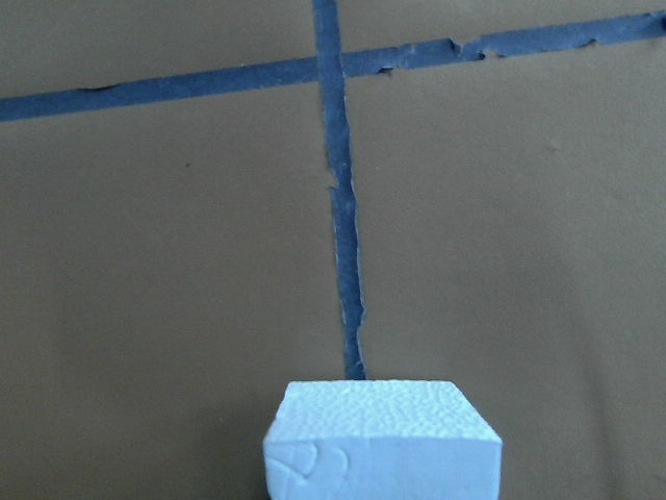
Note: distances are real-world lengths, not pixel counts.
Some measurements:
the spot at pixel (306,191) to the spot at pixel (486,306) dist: 8 centimetres
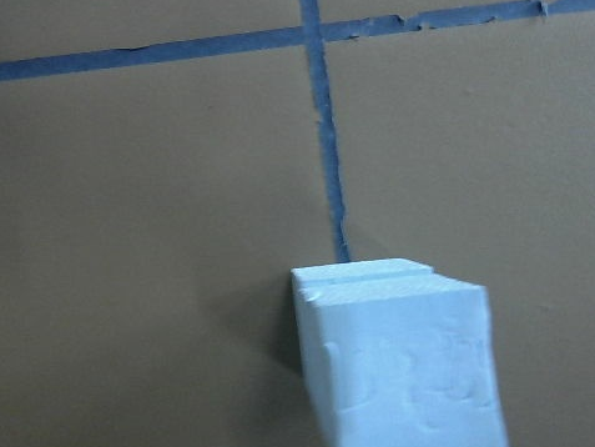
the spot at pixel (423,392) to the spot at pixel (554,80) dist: 22 centimetres
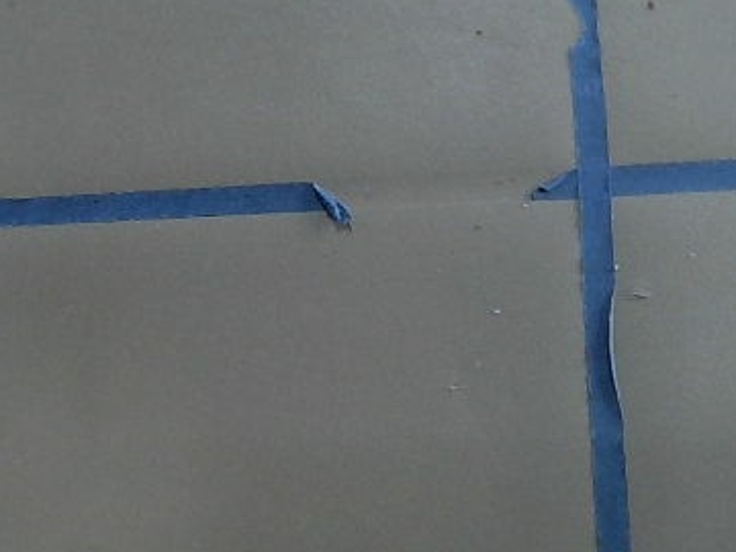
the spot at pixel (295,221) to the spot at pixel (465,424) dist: 9 centimetres
